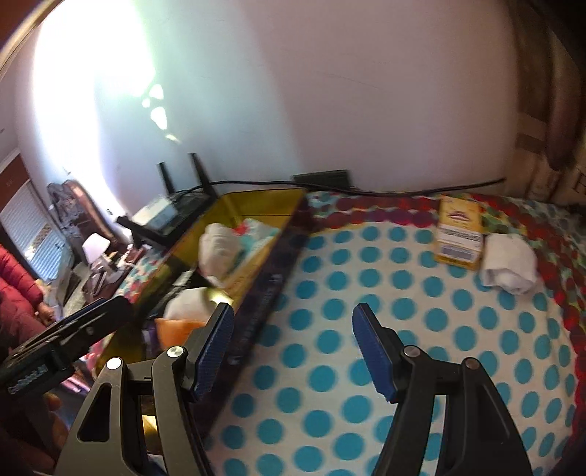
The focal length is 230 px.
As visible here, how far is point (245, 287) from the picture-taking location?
0.612 feet

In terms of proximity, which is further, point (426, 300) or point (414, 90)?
point (414, 90)

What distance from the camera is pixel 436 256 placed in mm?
199

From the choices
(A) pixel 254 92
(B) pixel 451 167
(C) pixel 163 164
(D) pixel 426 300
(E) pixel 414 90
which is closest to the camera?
(D) pixel 426 300

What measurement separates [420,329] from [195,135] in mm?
473

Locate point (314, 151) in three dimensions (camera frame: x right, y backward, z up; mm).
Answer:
(34, -332, 154)

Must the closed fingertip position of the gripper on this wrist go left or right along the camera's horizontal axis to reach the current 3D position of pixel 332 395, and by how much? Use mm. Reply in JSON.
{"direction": "right", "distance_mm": 31}

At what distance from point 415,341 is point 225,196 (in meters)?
0.322

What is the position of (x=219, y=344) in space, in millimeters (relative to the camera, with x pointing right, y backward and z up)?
(-32, -88, -42)

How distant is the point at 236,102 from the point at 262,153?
0.337 ft

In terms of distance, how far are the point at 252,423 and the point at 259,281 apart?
0.431ft

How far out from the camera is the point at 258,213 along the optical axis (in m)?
0.351

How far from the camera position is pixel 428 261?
0.680 ft

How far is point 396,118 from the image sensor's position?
0.243 meters

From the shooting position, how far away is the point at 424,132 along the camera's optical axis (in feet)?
0.784

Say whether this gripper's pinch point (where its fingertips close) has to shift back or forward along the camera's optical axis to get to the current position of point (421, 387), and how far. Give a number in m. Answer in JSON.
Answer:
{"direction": "back", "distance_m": 0.077}

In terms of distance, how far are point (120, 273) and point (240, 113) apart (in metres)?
0.863

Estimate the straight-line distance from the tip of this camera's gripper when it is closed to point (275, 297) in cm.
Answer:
10.3

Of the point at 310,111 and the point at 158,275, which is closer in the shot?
the point at 158,275

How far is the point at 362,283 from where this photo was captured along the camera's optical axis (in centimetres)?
21.9

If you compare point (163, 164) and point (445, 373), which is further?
point (163, 164)

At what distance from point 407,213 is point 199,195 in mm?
388

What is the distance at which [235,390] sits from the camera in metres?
0.175

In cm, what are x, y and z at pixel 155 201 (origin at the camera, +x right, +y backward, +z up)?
(-31.0, -43.2, 10.8)

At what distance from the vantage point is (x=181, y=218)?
39.0 cm

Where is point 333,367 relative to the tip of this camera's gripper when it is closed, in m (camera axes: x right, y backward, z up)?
(0.033, -0.039, -0.063)

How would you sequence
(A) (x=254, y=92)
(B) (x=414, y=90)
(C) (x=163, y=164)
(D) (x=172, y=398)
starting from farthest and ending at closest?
(C) (x=163, y=164)
(A) (x=254, y=92)
(B) (x=414, y=90)
(D) (x=172, y=398)
